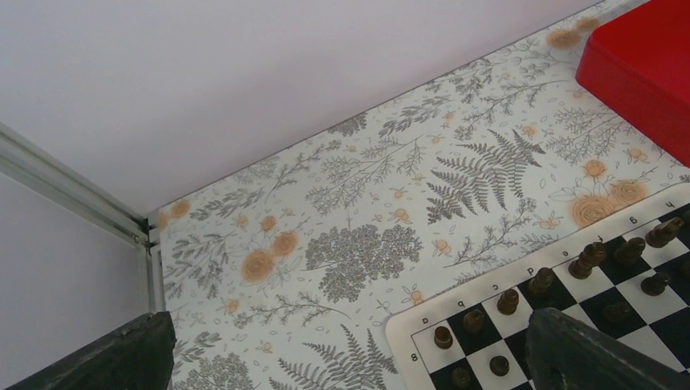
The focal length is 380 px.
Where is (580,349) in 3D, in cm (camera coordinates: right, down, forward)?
(4.6, 3.0, 7.3)

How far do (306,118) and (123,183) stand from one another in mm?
257

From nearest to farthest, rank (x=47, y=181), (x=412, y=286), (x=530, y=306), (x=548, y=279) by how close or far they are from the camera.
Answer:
(x=548, y=279), (x=530, y=306), (x=412, y=286), (x=47, y=181)

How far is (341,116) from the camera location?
1.748 feet

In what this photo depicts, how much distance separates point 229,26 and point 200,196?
0.234 m

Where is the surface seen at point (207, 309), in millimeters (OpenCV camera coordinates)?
(-157, 131, 427)

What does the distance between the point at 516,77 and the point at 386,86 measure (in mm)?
169

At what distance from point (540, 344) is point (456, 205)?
0.341m

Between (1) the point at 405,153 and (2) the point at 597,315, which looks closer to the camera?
(2) the point at 597,315

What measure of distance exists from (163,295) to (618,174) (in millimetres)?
532

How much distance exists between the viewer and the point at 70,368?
6.4 cm

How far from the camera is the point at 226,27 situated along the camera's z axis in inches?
15.32

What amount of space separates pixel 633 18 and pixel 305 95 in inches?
15.31

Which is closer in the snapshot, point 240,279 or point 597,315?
point 597,315

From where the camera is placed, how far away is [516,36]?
531 mm

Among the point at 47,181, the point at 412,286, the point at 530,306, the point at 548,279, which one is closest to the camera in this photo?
the point at 548,279

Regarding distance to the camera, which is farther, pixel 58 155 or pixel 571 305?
pixel 58 155

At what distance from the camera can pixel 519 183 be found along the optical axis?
413 mm

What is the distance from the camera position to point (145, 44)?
1.230ft

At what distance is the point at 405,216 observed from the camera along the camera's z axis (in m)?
0.427

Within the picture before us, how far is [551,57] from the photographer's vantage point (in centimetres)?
49.4

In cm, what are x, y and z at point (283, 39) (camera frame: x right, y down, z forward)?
(-6.9, -17.4, 42.0)

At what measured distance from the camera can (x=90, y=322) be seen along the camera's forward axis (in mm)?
407
